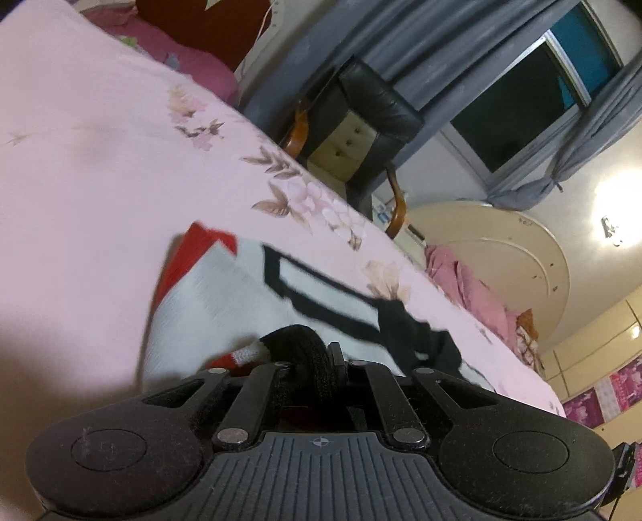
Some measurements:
Along the camera's viewing axis, the pink bedsheet seen at column 100, row 140 is 14.9 cm out.
Of the point at column 317, row 225 and the small white garment seen at column 225, row 305, the one with the larger depth is the point at column 317, row 225.
Looking through the camera, the point at column 558, row 279 is about 173.1 cm away.
Looking through the camera, the point at column 181, row 229 is about 16.5 cm away.
